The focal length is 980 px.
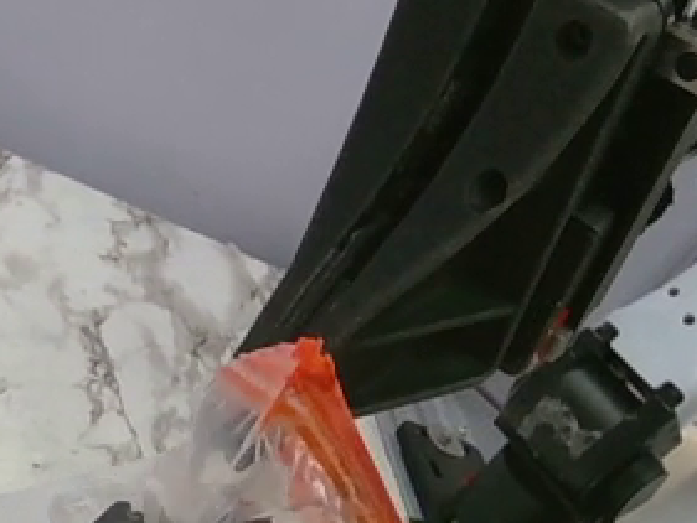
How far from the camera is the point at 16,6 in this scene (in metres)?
0.649

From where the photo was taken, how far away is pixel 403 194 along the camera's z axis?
0.223 meters

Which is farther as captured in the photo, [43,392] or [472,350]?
[43,392]

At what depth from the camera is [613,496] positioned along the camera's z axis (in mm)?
516

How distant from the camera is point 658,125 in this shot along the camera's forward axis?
230 mm

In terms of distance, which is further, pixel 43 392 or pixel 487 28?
pixel 43 392

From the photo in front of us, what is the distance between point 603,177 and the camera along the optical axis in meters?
0.239

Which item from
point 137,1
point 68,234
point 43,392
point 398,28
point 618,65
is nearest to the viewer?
point 618,65

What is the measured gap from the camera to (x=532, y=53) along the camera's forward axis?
0.208 m

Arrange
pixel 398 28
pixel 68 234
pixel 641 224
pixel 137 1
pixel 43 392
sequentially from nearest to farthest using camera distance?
pixel 398 28 → pixel 641 224 → pixel 43 392 → pixel 68 234 → pixel 137 1

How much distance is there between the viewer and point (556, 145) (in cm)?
20.8

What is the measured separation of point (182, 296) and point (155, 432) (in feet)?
0.497

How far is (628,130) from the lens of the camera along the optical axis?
233 mm

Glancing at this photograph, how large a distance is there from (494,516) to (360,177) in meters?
0.385

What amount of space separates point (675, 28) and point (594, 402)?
33.3 centimetres

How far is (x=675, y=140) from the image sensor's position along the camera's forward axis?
22.7 centimetres

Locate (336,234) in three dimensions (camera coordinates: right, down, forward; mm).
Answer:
(-3, -6, 220)

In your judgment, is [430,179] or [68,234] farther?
[68,234]

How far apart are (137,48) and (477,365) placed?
494 mm

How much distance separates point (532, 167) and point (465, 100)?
23mm

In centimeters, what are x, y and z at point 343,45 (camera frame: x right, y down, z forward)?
(-0.6, -15.0, 71.7)

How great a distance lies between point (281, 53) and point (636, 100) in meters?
0.509

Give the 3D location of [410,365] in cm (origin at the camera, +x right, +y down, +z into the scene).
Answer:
(1.5, 2.6, 24.7)
